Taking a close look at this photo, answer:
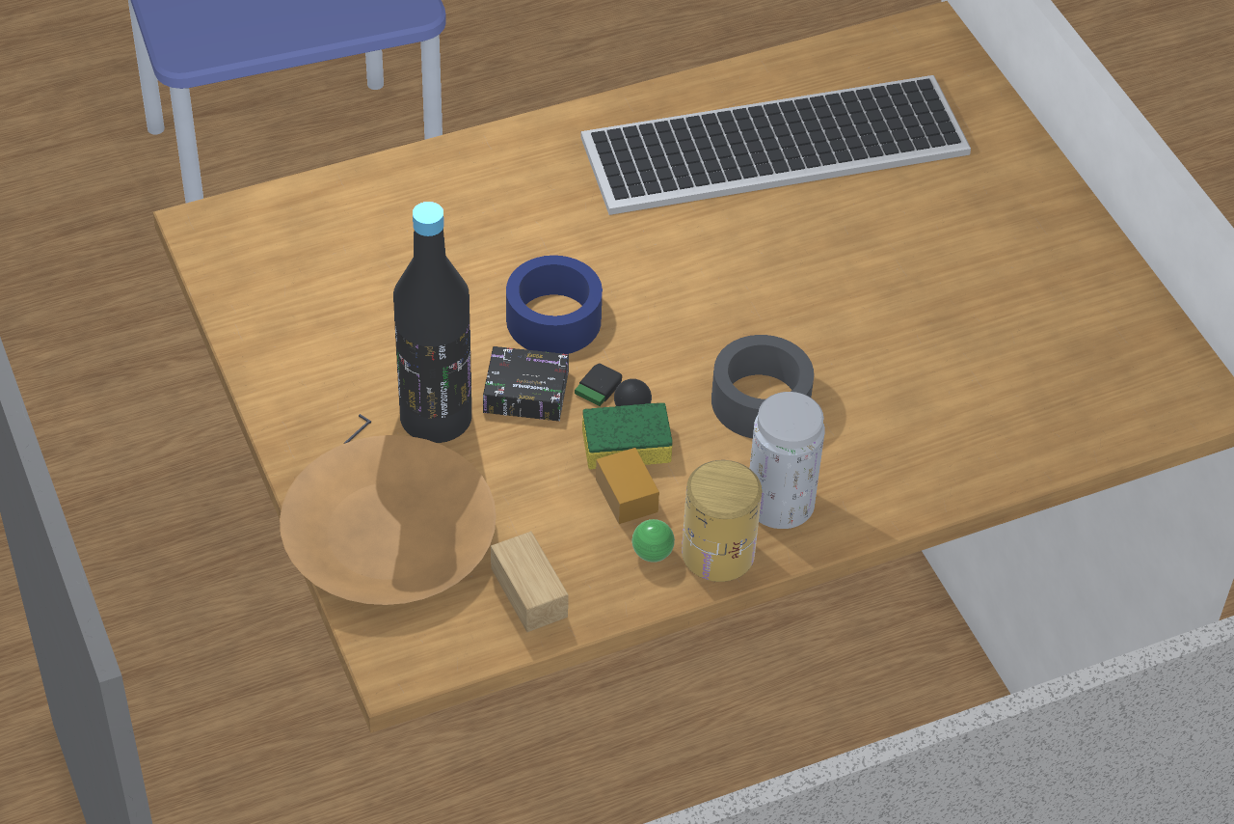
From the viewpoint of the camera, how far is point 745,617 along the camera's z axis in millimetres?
3662

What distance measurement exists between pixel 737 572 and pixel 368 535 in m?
0.375

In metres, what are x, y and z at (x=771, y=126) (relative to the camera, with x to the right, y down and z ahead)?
(0.180, -0.332, 2.978)

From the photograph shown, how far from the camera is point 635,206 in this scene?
2.894 metres

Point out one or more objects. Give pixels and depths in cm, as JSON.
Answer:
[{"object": "bottle", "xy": [433, 336], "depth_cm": 254.4}, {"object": "sponge", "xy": [628, 432], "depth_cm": 264.3}]

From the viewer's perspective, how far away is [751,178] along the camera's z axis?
2.920 meters

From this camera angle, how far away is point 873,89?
302.0 cm

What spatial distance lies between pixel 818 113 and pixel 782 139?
64 millimetres

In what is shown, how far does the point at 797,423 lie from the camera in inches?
98.95

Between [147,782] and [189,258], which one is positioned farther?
[147,782]

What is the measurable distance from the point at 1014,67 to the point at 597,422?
29.67 inches

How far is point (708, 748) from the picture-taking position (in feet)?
11.532

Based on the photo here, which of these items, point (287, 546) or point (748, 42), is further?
point (748, 42)

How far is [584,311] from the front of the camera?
273.3 cm

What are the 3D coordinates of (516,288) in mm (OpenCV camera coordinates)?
(-108, -133, 2752)

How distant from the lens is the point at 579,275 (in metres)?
2.773

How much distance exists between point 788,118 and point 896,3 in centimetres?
163.8

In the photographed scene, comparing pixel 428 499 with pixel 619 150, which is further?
pixel 619 150
